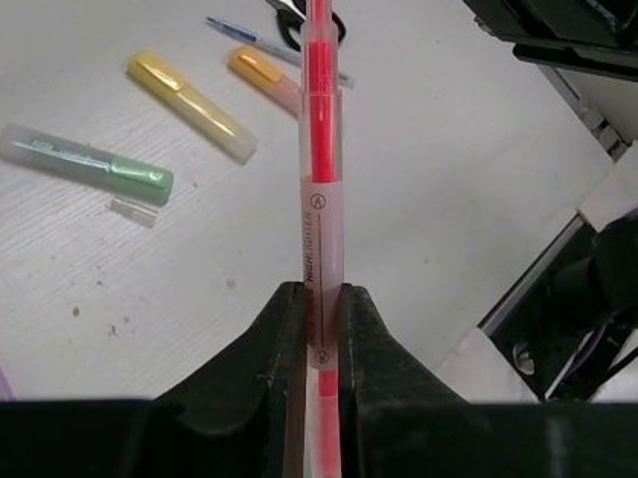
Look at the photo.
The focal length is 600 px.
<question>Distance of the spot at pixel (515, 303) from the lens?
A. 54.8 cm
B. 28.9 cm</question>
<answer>A. 54.8 cm</answer>
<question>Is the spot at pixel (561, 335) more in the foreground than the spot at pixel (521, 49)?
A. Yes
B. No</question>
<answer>B. No</answer>
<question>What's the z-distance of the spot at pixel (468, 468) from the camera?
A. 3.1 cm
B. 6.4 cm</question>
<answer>A. 3.1 cm</answer>
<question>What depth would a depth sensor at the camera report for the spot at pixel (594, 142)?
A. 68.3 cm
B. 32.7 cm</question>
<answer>A. 68.3 cm</answer>
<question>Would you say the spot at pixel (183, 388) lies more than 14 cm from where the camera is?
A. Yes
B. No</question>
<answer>B. No</answer>
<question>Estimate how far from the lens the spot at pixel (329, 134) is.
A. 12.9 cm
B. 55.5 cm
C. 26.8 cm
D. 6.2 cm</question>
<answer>A. 12.9 cm</answer>
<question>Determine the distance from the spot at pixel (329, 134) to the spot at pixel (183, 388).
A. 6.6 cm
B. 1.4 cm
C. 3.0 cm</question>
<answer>A. 6.6 cm</answer>
